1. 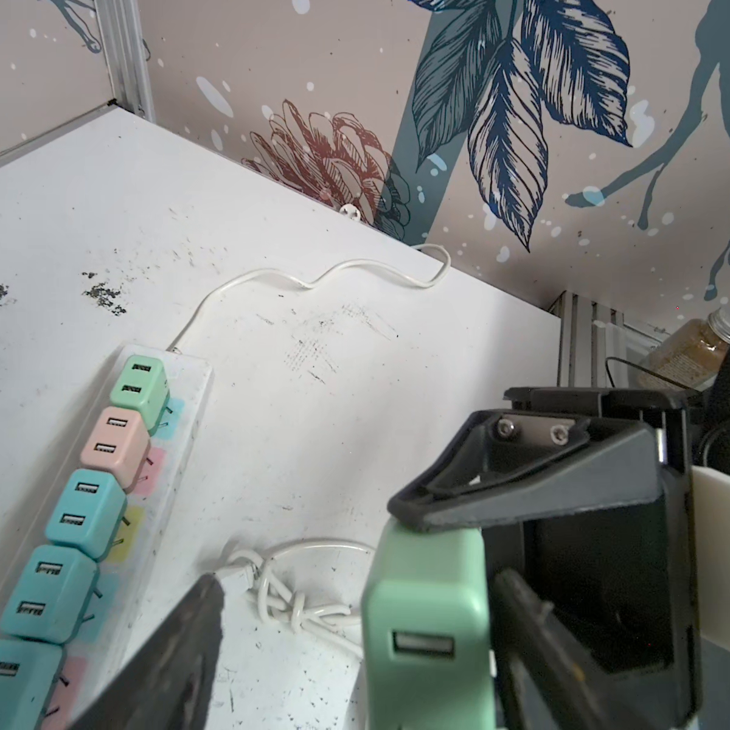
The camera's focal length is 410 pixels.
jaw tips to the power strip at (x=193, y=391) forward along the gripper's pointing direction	0.241 meters.
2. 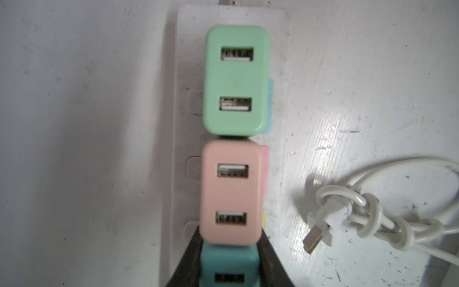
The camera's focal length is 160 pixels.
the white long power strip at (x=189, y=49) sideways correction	0.024 meters to the left.
